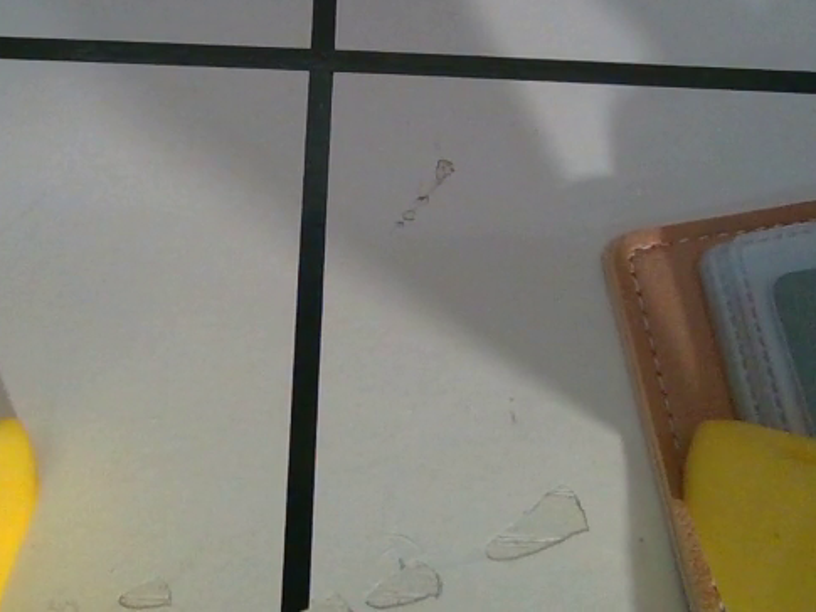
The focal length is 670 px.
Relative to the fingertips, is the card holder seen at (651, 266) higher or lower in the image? higher
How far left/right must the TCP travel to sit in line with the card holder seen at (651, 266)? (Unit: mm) right 44
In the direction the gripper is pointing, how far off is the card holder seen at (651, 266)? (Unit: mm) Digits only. 17
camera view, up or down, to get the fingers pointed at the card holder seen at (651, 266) up
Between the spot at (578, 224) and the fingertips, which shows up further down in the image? the fingertips
